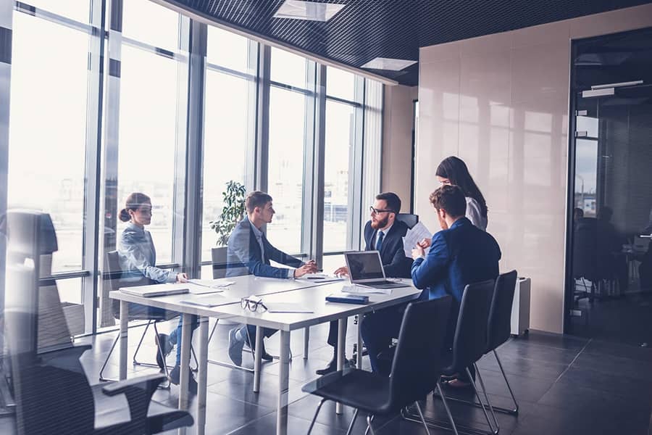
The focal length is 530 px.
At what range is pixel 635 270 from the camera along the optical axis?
5.27m

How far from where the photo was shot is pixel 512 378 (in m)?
4.16

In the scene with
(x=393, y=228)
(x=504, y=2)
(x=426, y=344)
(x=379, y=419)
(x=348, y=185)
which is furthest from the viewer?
(x=348, y=185)

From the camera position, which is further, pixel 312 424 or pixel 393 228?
pixel 393 228

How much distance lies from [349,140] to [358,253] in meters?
4.72

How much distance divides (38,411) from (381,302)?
6.41 feet

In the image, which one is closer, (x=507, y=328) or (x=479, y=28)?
(x=507, y=328)

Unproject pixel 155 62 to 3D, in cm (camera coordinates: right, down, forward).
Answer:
(-130, -118, 400)

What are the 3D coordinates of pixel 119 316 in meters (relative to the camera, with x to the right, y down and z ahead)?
(-1.12, 0.54, 2.86)

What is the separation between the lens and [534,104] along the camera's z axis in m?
5.86

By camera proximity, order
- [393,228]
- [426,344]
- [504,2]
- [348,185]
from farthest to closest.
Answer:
1. [348,185]
2. [504,2]
3. [393,228]
4. [426,344]

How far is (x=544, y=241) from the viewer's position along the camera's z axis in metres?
5.82

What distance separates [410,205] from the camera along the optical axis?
881 centimetres

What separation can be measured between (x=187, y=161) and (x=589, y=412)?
4.04 m

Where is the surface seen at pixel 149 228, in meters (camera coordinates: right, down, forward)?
(-1.31, 0.08, 3.91)

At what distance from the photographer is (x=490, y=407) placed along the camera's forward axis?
304 centimetres

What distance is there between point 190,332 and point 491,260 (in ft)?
6.09

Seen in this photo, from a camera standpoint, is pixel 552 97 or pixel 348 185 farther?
pixel 348 185

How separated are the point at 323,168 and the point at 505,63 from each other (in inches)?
111

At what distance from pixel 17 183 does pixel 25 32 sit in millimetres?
614

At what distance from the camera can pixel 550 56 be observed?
575 cm

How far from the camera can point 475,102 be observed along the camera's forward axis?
629 cm

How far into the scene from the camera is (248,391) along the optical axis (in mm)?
3393
